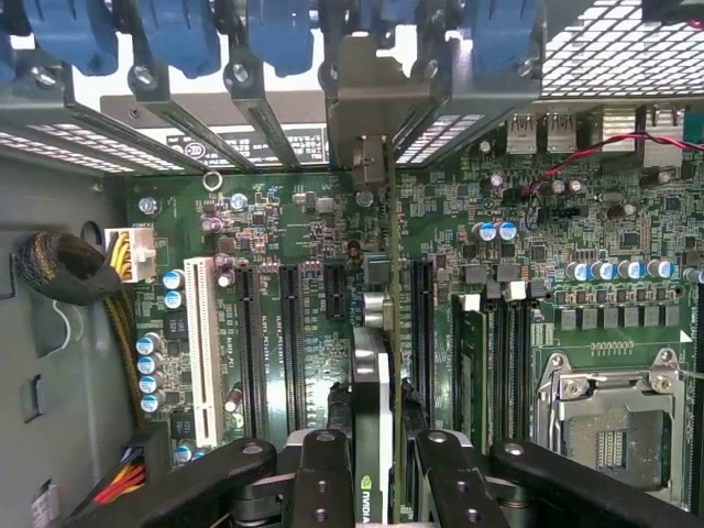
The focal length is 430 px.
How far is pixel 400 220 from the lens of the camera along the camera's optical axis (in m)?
0.204

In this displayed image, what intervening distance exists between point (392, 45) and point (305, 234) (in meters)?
0.120

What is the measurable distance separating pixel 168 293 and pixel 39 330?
0.179 feet

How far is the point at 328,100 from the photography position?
9.8cm

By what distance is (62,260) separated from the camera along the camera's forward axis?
144 mm

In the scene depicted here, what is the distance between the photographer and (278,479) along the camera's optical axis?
0.312ft

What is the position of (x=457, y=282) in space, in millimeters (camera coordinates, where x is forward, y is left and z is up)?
(207, -51, -6)

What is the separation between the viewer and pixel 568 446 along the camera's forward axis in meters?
0.214

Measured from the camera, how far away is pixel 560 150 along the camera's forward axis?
188mm

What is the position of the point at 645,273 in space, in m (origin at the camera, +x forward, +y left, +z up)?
(0.210, -0.144, -0.002)

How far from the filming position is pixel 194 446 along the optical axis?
205 mm

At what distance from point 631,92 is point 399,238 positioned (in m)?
0.108

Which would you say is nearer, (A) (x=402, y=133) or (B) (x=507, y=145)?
(A) (x=402, y=133)

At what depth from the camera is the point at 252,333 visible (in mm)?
206

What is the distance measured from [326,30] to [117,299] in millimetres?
157

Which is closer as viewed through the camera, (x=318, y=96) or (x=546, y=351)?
(x=318, y=96)

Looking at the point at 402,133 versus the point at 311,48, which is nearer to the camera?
the point at 311,48

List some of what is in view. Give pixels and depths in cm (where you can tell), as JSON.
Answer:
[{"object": "green motherboard", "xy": [287, 220], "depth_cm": 20.2}, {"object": "thin green-and-dark gpu", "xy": [373, 385]}]
